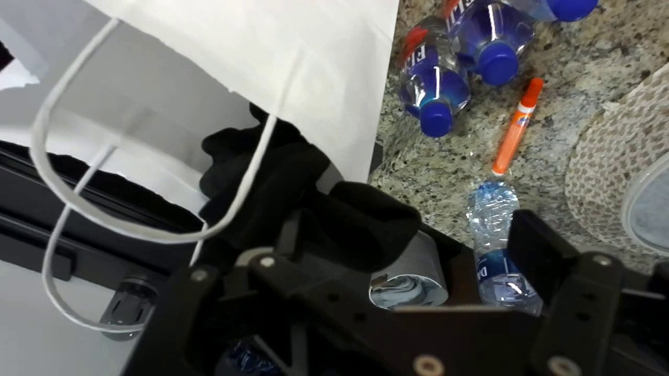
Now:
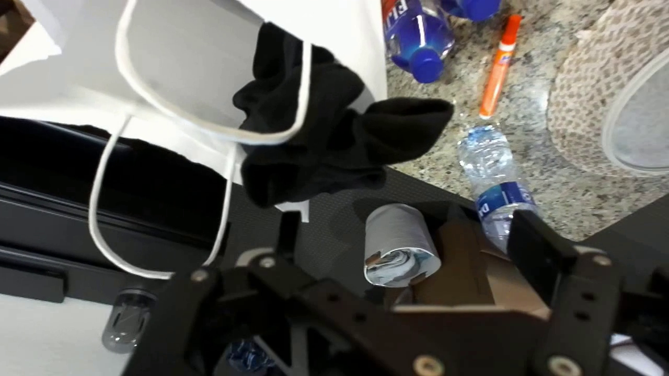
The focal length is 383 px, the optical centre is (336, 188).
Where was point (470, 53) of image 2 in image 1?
[487, 109]
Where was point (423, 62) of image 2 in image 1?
[433, 116]
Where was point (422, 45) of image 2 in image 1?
[436, 97]
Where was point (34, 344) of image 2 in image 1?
[36, 318]
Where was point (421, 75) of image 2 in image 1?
[429, 130]
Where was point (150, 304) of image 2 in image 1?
[151, 296]
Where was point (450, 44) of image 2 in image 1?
[466, 99]
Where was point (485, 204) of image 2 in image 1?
[484, 268]
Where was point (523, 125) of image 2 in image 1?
[538, 186]
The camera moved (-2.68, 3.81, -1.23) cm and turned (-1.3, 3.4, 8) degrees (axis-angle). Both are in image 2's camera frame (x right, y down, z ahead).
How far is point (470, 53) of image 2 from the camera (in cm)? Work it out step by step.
Same point in image 1: (487, 109)
Lens distortion: small
Corrected for the turn = (487, 109) rotated by (1.3, -3.4, -8) degrees = (449, 83)
Disparity in y = 83 - 53 = 30 px
Pixels from centre = 83 - 188 = -105 px
Depth = (focal length · move down - pixels from centre · move ahead) / disparity = (383 · 3.81 - (-105) · (-1.23)) / 30 = (1459.23 - 129.15) / 30 = 1330.08 / 30 = 44.3 cm
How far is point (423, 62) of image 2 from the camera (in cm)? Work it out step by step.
Same point in image 1: (433, 116)
Lens distortion: small
Corrected for the turn = (433, 116) rotated by (1.3, -3.4, -8) degrees = (398, 97)
Disparity in y = 97 - 62 = 35 px
Pixels from centre = 97 - 188 = -91 px
Depth = (focal length · move down - pixels from centre · move ahead) / disparity = (383 · 3.81 - (-91) · (-1.23)) / 35 = (1459.23 - 111.93) / 35 = 1347.3 / 35 = 38.5 cm
